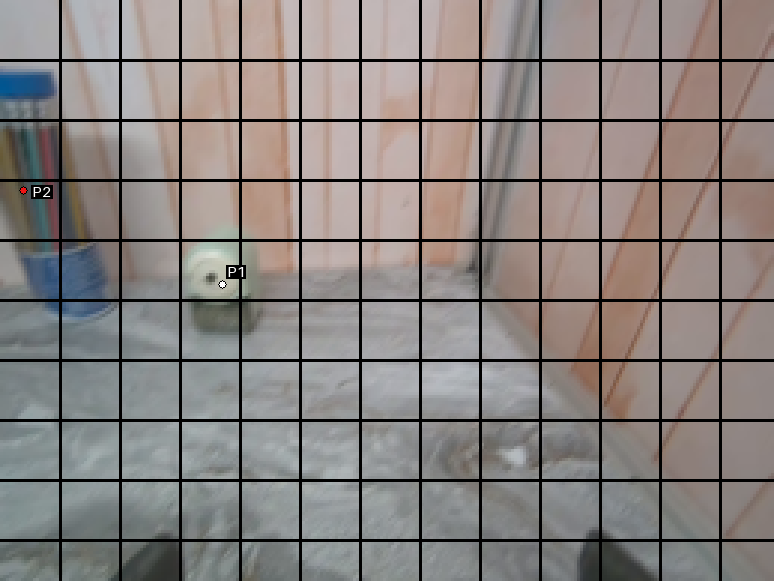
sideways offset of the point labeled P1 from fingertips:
left by 15.1 cm
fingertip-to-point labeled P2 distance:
42.1 cm
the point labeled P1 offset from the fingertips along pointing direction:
28.7 cm
